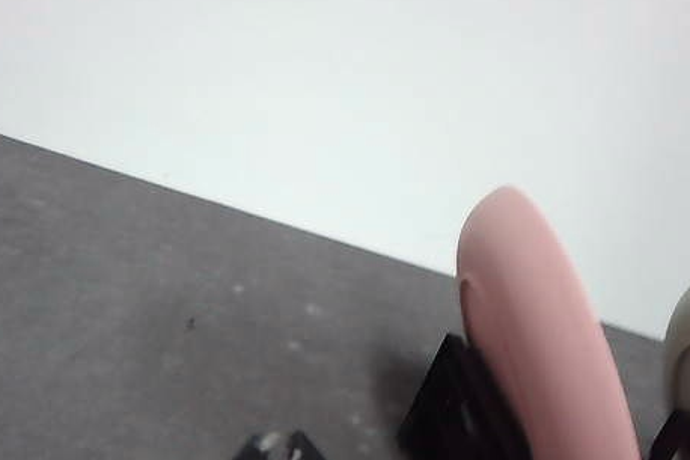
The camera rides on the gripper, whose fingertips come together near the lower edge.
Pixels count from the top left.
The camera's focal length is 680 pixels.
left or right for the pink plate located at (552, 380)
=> From what I can see, right.
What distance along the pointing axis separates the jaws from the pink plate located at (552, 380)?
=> Around 135 mm forward.
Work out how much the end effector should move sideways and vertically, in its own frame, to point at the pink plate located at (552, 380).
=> Shift 106 mm right and 56 mm down.
